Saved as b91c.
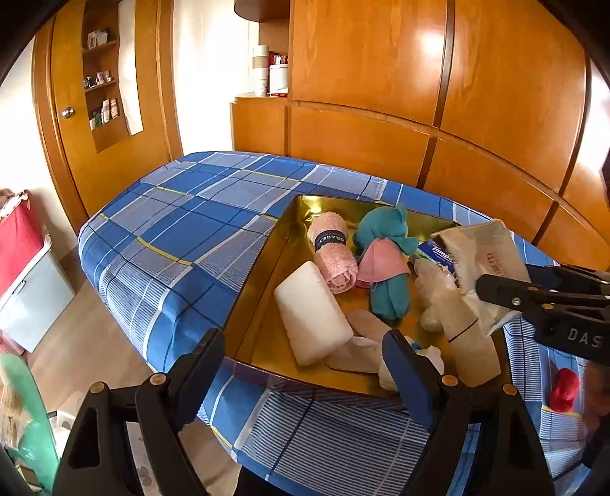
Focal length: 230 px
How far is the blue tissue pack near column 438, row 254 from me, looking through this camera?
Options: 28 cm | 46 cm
28 cm
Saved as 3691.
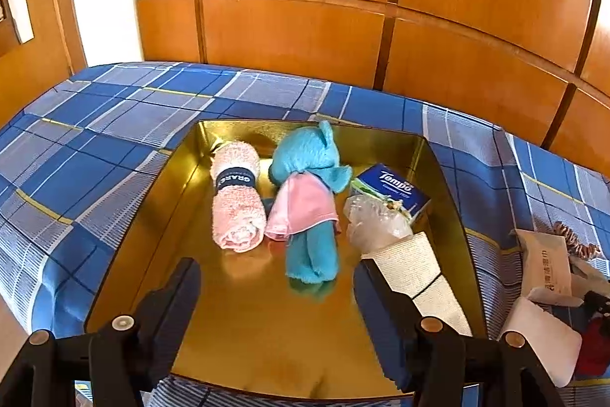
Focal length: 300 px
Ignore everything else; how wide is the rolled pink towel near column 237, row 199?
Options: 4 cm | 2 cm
4 cm
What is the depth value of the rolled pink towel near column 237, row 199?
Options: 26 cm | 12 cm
26 cm
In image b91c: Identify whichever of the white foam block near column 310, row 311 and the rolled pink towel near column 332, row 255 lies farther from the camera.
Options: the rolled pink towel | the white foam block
the rolled pink towel
